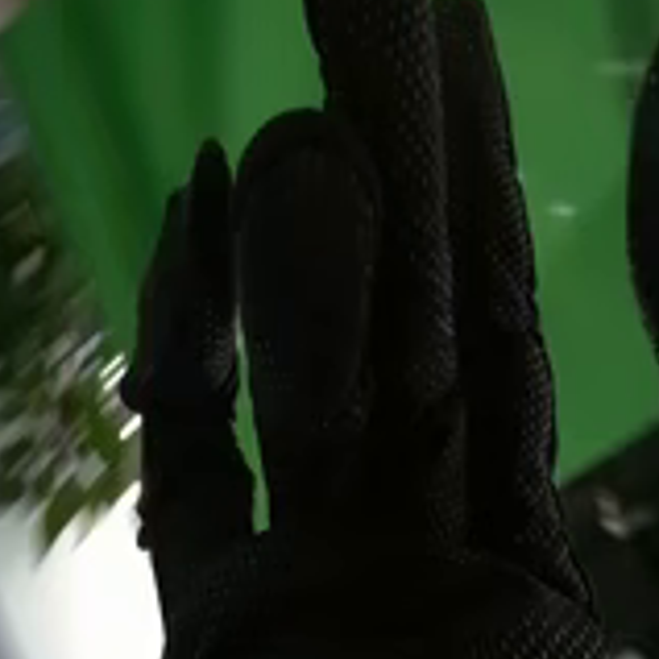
Euclidean the surface at <10, 590>–the surface at <39, 420>: 0.50 m.
the surface at <553, 147> depth estimate: 1.21 m.
closer one (the surface at <147, 72>, the surface at <68, 304>): The surface at <147, 72>.
real distance the surface at <26, 60> to the surface at <586, 420>: 1.61 m.
the surface at <586, 420> distance from viewpoint: 1.35 m.
range the surface at <553, 147> to the surface at <68, 304>: 2.45 m.
